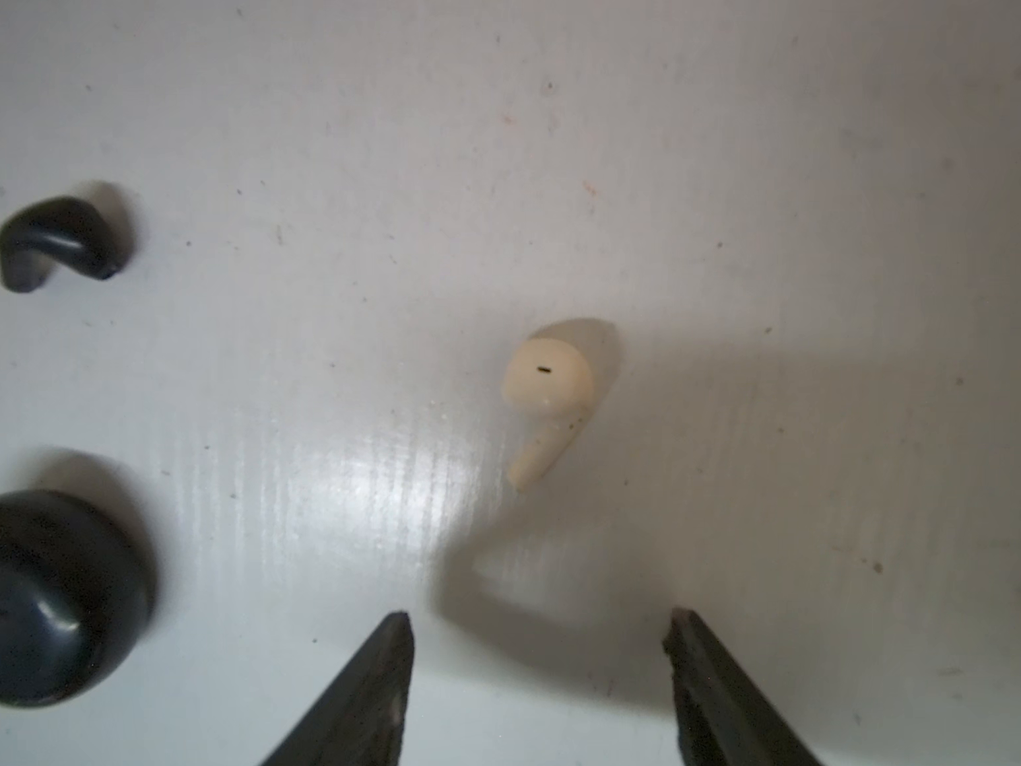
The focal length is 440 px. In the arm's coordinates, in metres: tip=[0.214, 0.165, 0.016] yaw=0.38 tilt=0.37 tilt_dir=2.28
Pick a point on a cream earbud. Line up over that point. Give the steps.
Cream earbud: at (548, 383)
Spot straight below the gripper: (540, 608)
Gap right in the image ≈ 0.003 m
Gap up in the image ≈ 0.051 m
Image right, in the arm's axes = (cos(yaw), sin(yaw)) = (cos(0.38), sin(0.38)) = (0.929, 0.371)
Image up, in the arm's axes = (-sin(yaw), cos(yaw)) = (-0.371, 0.929)
Move = gap right × image right + gap up × image up = 0.003 × (0.929, 0.371) + 0.051 × (-0.371, 0.929) = (-0.016, 0.048) m
New position = tip + move = (0.214, 0.165) + (-0.016, 0.048) = (0.198, 0.213) m
Length of the move = √((-0.016)² + 0.048²) = 0.051 m
Lined up before the move (within 0.02 m)? 0.051 ≥ 0.02, so no
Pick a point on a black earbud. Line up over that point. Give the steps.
Black earbud: at (59, 229)
Spot straight below the gripper: (540, 608)
Gap right in the image ≈ -0.096 m
Gap up in the image ≈ 0.079 m
Image right, in the arm's axes = (cos(yaw), sin(yaw)) = (cos(0.38), sin(0.38)) = (0.929, 0.371)
Image up, in the arm's axes = (-sin(yaw), cos(yaw)) = (-0.371, 0.929)
Move = gap right × image right + gap up × image up = -0.096 × (0.929, 0.371) + 0.079 × (-0.371, 0.929) = (-0.118, 0.038) m
New position = tip + move = (0.214, 0.165) + (-0.118, 0.038) = (0.096, 0.203) m
Length of the move = √((-0.118)² + 0.038²) = 0.124 m
Lined up before the move (within 0.02 m)? 0.124 ≥ 0.02, so no
